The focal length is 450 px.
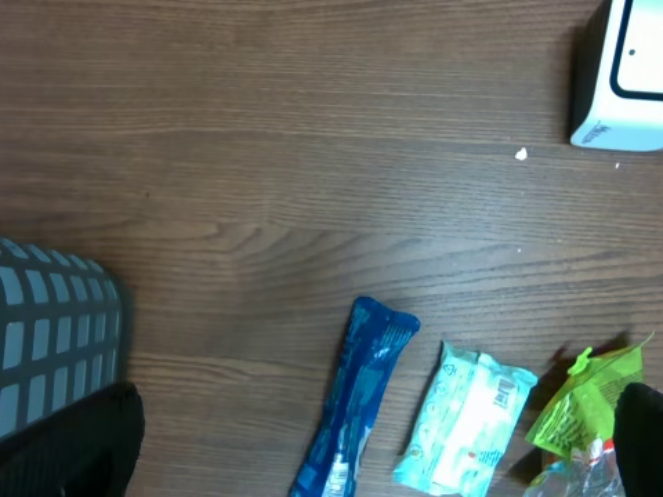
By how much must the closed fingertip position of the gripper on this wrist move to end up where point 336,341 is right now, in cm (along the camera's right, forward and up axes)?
(-0.3, 31.5, -5.1)

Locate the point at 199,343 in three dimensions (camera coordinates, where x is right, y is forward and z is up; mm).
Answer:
(-120, 424, -87)

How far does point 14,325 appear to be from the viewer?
0.258 metres

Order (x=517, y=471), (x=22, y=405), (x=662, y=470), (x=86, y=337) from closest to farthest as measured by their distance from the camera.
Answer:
(x=662, y=470)
(x=22, y=405)
(x=86, y=337)
(x=517, y=471)

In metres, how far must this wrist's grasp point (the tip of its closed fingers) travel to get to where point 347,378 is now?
0.291

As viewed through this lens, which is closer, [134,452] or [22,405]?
[134,452]

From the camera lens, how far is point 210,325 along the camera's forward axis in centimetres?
42.4

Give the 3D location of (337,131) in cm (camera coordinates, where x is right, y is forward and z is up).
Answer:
(0.7, 42.3, 11.0)

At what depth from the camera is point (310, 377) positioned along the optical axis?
411mm

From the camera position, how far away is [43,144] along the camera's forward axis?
45.4 centimetres

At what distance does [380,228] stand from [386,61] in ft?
0.524

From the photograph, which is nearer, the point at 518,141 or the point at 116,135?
the point at 518,141

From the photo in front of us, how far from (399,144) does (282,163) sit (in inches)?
4.38

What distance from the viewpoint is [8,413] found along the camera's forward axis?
0.260 m

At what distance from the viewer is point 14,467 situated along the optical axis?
0.064 m

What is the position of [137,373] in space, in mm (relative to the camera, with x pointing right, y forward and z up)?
(-177, 428, -115)

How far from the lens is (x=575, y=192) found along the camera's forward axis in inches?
15.52

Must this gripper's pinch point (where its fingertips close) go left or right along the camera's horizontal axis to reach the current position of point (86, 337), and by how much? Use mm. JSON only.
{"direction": "left", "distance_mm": 180}

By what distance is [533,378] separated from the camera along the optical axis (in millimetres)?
367

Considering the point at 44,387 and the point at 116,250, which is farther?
the point at 116,250

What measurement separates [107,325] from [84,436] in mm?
315

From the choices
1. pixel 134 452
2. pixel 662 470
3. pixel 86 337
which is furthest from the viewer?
pixel 86 337

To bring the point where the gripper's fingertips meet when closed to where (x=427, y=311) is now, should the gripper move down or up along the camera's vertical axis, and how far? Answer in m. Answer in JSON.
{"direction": "down", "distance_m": 0.023}

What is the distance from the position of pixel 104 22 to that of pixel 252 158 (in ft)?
0.660

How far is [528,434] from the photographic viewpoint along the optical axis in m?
0.350

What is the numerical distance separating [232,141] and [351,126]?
0.371 feet

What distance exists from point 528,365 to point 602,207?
0.160 meters
